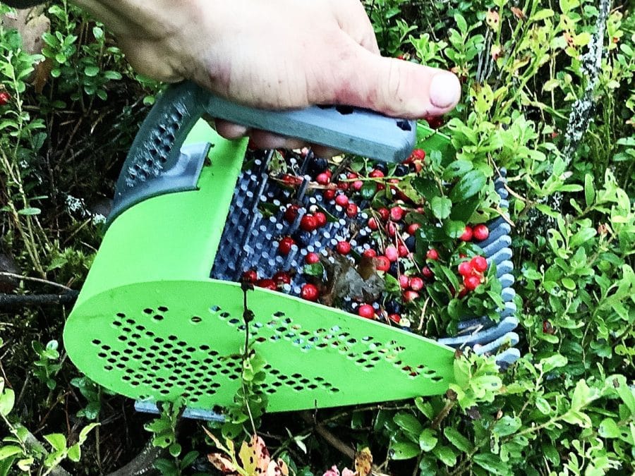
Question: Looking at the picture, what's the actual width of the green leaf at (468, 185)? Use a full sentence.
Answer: Measured across, the green leaf at (468, 185) comes to 1.1 cm.

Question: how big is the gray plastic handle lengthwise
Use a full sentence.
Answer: Taking its longest dimension, the gray plastic handle measures about 13.1 cm.

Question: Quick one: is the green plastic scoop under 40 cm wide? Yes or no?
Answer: yes

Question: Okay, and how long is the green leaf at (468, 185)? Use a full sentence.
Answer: Measured end to end, the green leaf at (468, 185) is approximately 2.2 cm.

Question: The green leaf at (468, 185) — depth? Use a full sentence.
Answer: The green leaf at (468, 185) sits 47.9 cm from the camera.

